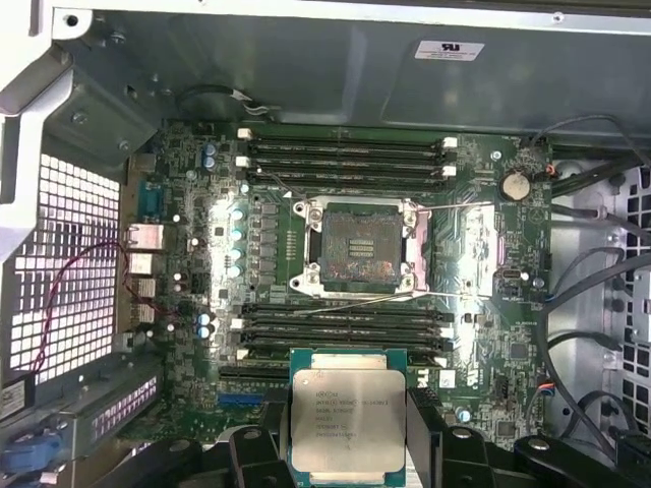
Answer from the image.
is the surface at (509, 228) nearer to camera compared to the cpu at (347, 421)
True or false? false
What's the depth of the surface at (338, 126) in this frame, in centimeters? 30.5 centimeters
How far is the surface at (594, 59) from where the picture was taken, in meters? 0.183 meters
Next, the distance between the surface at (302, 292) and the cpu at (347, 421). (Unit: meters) 0.159 meters
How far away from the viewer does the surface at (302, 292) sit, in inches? 11.8 inches
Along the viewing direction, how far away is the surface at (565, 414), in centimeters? 31.1 centimeters
